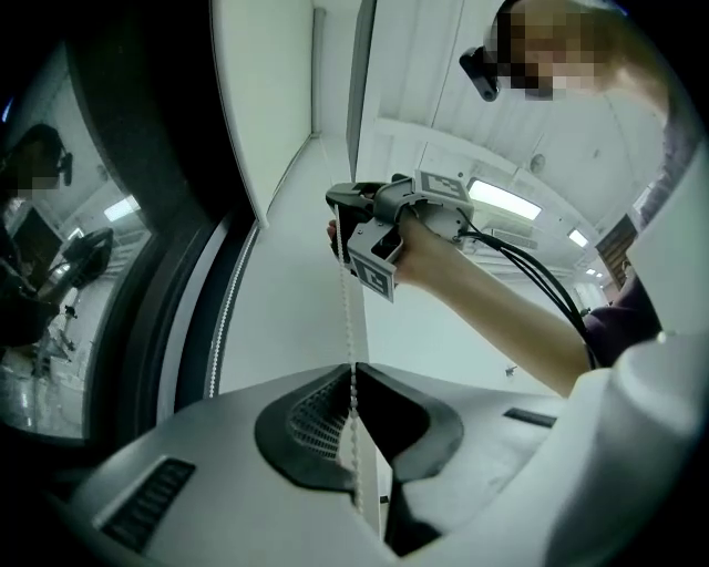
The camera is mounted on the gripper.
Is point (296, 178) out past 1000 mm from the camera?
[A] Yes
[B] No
[B]
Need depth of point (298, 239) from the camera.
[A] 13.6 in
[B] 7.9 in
[A]
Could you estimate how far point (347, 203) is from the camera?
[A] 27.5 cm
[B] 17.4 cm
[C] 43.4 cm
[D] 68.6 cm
[B]
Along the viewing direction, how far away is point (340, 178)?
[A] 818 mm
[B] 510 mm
[B]
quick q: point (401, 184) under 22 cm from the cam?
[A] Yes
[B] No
[A]
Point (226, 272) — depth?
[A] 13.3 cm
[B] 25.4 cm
[B]
